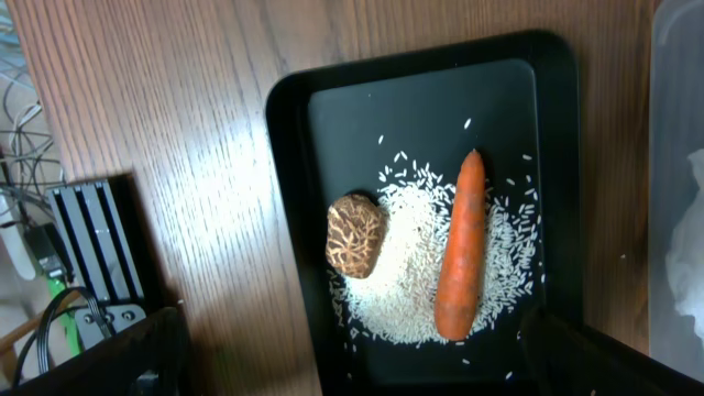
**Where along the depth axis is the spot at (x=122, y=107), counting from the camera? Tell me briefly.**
Somewhere near 28.4 cm.

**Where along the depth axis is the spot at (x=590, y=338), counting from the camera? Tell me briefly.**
Somewhere near 7.1 cm.

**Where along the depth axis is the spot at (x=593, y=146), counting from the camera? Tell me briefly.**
Somewhere near 24.1 cm.

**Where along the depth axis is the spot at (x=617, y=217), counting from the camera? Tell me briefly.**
Somewhere near 24.9 cm.

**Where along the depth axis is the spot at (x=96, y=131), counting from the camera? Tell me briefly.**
Somewhere near 29.2 cm.

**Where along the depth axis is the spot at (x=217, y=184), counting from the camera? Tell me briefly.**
Somewhere near 28.9 cm.

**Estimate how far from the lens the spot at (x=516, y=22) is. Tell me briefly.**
23.0 cm.

